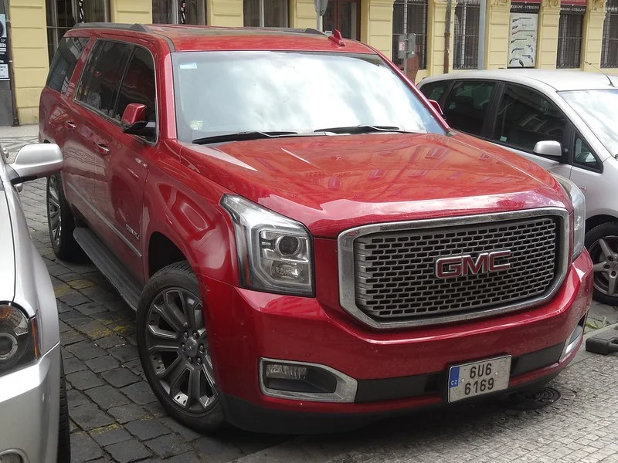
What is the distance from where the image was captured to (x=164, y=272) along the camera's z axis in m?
3.70

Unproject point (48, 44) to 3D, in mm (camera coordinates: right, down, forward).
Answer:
(-5708, -4101, 17375)

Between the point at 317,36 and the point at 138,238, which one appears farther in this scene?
the point at 317,36

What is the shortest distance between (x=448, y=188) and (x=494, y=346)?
0.70 metres

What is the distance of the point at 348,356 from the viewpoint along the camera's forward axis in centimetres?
314

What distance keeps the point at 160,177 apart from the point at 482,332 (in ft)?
5.69

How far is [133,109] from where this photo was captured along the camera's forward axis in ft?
13.9

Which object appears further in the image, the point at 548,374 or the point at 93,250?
the point at 93,250

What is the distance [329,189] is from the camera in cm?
333

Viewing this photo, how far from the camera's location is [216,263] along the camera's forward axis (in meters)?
3.28

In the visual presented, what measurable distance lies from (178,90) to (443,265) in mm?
1841

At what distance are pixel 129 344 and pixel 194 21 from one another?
1613 centimetres

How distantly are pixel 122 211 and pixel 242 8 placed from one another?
655 inches

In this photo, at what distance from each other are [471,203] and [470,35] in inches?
923

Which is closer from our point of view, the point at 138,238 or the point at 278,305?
the point at 278,305

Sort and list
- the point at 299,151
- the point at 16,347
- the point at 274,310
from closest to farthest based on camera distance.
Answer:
the point at 16,347 < the point at 274,310 < the point at 299,151

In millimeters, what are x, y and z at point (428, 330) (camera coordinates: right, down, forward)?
(493, 410, 3277)

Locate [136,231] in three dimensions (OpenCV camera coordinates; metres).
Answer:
(-0.93, 0.00, 4.27)

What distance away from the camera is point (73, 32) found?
652 cm

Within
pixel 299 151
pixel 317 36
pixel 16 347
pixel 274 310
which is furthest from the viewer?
pixel 317 36

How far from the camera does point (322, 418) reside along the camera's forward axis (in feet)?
10.7

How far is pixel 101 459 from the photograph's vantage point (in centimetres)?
343

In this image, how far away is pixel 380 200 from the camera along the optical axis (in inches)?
127
